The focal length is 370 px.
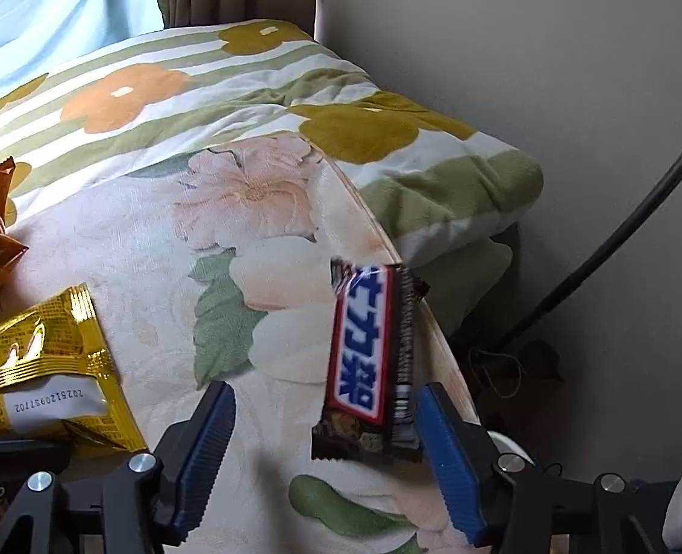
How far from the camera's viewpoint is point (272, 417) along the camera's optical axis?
0.444ft

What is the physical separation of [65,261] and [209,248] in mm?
88

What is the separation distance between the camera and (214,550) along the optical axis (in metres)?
0.101

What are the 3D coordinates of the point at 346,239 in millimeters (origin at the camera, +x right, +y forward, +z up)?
(3, 183, 18)

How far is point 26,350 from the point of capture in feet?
0.353

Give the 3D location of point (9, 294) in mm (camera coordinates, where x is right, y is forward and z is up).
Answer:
(-188, 148, -6)

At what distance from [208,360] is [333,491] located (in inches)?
2.91

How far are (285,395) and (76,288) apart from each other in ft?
0.369

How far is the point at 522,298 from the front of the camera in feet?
2.269

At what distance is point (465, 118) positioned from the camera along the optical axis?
2.264 ft

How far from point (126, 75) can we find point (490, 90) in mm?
783

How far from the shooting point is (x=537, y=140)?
1.814 feet

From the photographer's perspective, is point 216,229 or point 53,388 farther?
point 216,229

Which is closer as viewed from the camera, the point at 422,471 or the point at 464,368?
the point at 422,471

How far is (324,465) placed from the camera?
0.126 m

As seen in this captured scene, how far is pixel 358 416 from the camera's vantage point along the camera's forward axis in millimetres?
123

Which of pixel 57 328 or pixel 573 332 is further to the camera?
pixel 573 332

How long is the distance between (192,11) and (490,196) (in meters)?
1.102

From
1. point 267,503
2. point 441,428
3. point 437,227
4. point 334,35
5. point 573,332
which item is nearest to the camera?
point 441,428

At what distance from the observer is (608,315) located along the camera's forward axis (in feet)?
1.675

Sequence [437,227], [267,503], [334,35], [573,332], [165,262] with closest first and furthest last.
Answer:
1. [267,503]
2. [165,262]
3. [437,227]
4. [573,332]
5. [334,35]

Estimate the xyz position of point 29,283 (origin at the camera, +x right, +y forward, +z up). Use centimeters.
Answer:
(-17.5, 15.4, -0.1)

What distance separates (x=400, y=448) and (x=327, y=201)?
0.132 m
